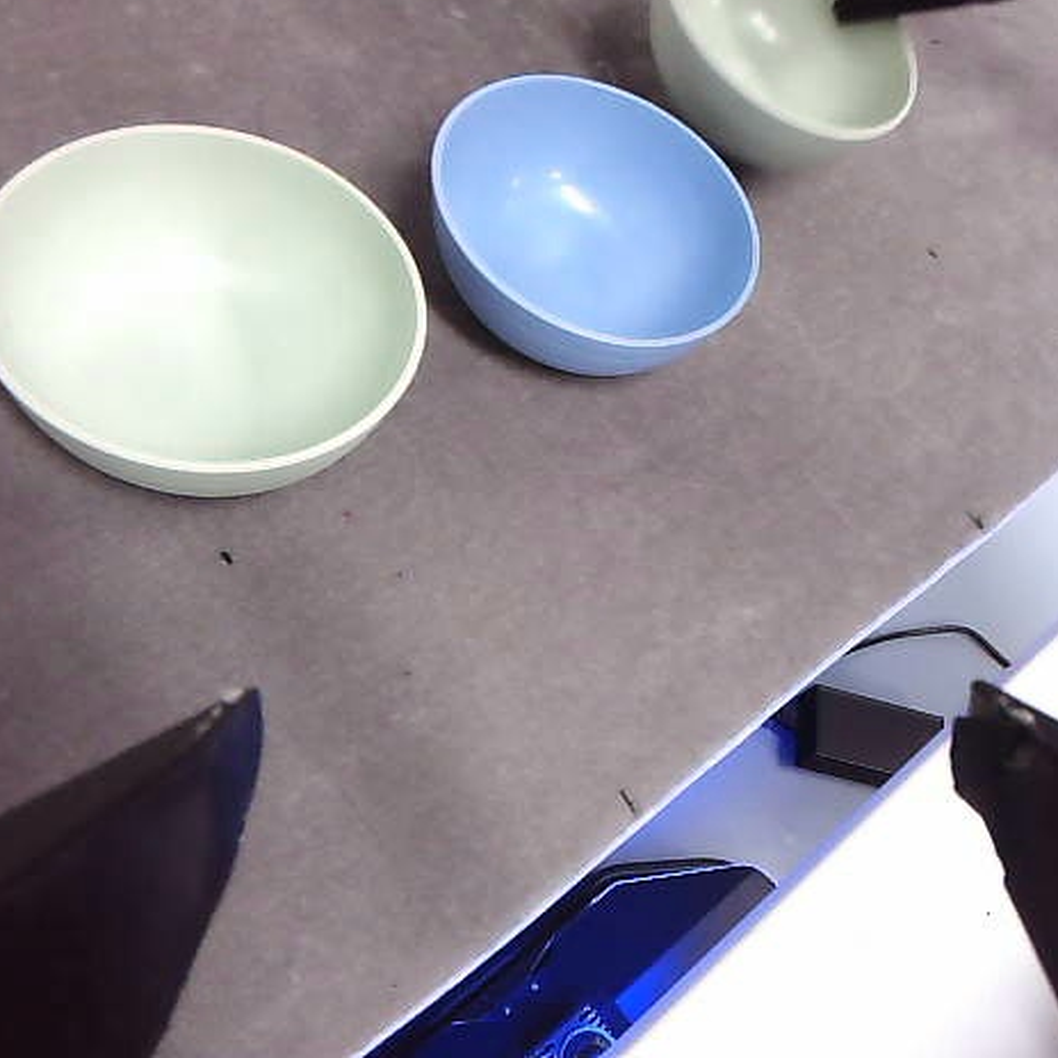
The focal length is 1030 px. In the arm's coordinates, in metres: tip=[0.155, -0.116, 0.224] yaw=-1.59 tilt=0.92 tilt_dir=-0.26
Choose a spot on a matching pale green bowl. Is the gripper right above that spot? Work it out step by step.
Matching pale green bowl: at (190, 306)
Spot straight below the gripper: (391, 977)
Gap right in the picture ≈ -0.098 m
Gap up in the picture ≈ 0.221 m
Picture right, in the arm's axes = (cos(yaw), sin(yaw)) = (cos(-1.59), sin(-1.59)) = (-0.019, -1.000)
Picture up, in the arm's axes = (-sin(yaw), cos(yaw)) = (1.000, -0.019)
Move = gap right × picture right + gap up × picture up = -0.098 × (-0.019, -1.000) + 0.221 × (1.000, -0.019) = (0.223, 0.094) m
Target = tip + move = (0.155, -0.116) + (0.223, 0.094) = (0.378, -0.022) m
Distance to move = √(0.223² + 0.094²) = 0.242 m
Lined up (within 0.02 m)? 0.242 ≥ 0.02, so no
